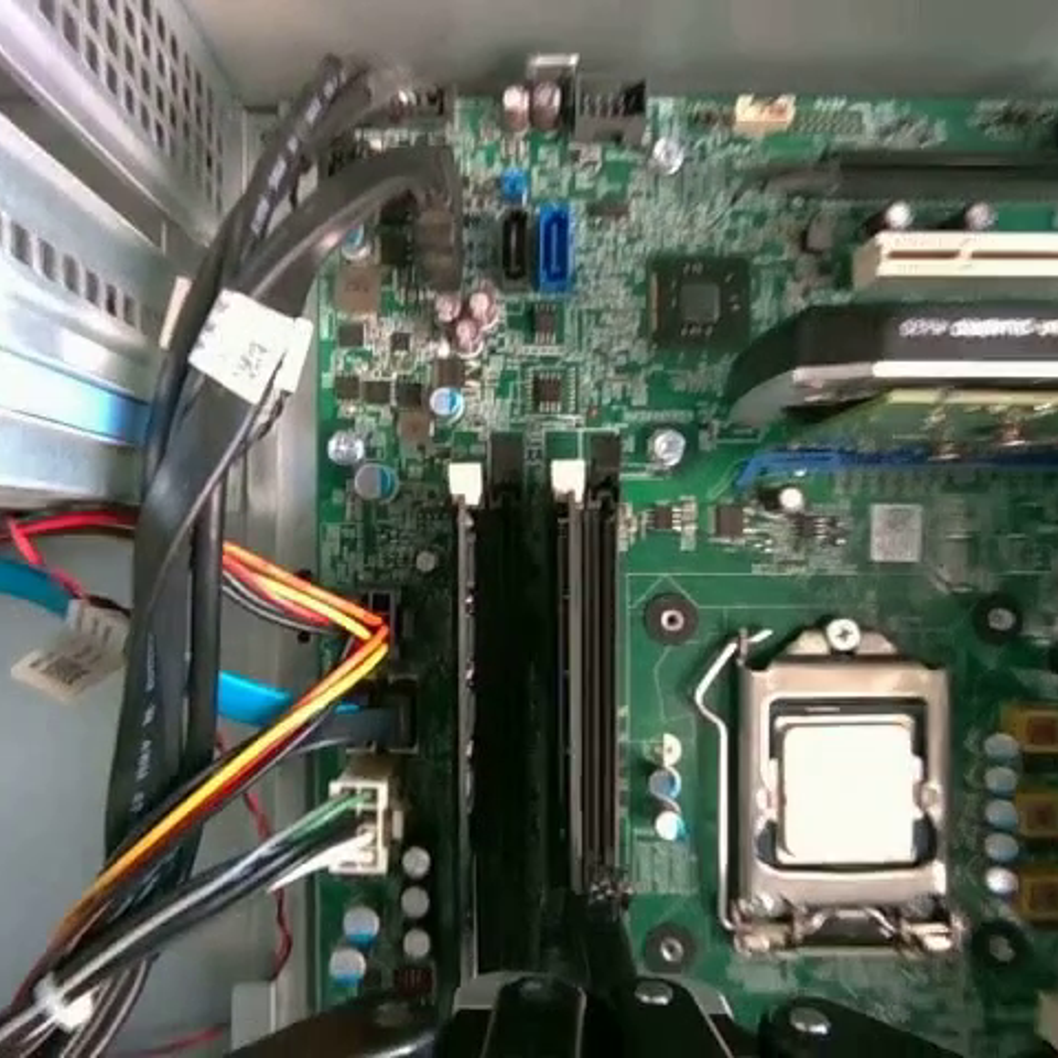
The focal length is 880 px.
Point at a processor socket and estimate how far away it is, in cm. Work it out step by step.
Position in the image: (845, 739)
Endpoints: (846, 622), (846, 946)
Size in the image = 946 - 622 = 324 px
Physical size ≈ 7.1 cm
Depth = focal length · physical size / size in the image = 880 · 7.1 / 324 = 19.3 cm
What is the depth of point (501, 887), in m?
0.184
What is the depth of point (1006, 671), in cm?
19.8
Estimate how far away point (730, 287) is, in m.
0.192
